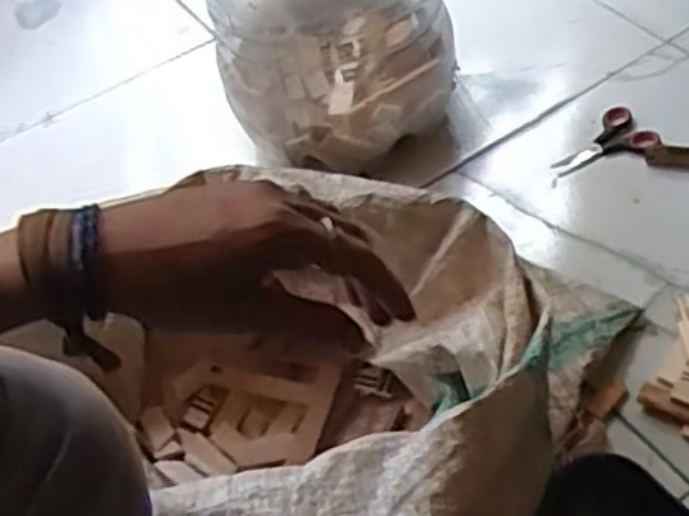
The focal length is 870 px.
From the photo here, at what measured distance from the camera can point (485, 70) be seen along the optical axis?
3.310ft

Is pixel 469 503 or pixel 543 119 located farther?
pixel 543 119

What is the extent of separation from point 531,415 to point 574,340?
0.522 feet

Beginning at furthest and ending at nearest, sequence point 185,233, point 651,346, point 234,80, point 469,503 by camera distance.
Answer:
point 234,80 → point 651,346 → point 469,503 → point 185,233

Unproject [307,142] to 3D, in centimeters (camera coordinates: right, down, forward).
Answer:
(-3.4, -11.5, 86.9)

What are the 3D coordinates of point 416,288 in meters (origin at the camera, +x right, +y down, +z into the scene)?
(0.056, 0.023, 0.661)

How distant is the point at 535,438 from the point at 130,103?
0.749m

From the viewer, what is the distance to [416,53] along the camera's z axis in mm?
852

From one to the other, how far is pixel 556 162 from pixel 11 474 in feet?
2.025

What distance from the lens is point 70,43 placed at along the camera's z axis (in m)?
1.198

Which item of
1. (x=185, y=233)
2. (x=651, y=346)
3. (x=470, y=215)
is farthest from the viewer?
(x=651, y=346)

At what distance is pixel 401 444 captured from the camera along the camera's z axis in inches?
22.96

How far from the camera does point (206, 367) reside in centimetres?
76.3

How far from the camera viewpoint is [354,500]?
0.559 metres

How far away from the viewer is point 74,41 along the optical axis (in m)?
1.195

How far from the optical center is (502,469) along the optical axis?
55.7 cm

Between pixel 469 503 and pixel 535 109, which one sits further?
pixel 535 109

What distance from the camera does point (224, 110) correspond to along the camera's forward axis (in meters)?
1.155

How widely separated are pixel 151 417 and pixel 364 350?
369 mm

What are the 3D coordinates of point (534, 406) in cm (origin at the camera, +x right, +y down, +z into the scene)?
(12.5, 9.7, 56.6)

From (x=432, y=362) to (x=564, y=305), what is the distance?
0.594ft

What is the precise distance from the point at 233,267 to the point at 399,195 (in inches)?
10.35
